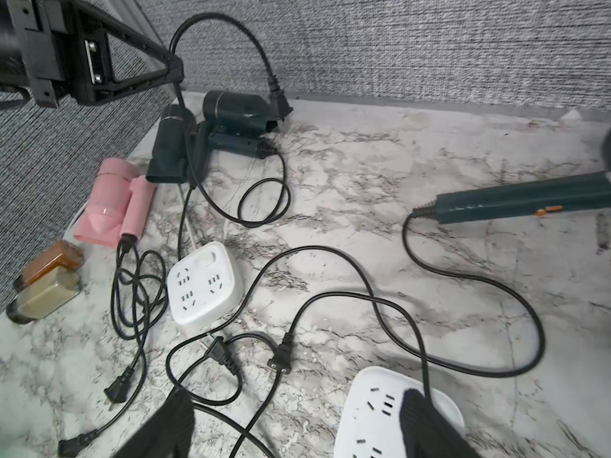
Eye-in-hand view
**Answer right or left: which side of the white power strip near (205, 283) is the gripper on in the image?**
Right.

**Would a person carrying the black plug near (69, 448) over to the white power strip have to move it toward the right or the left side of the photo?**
Right.

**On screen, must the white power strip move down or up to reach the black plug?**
Down.

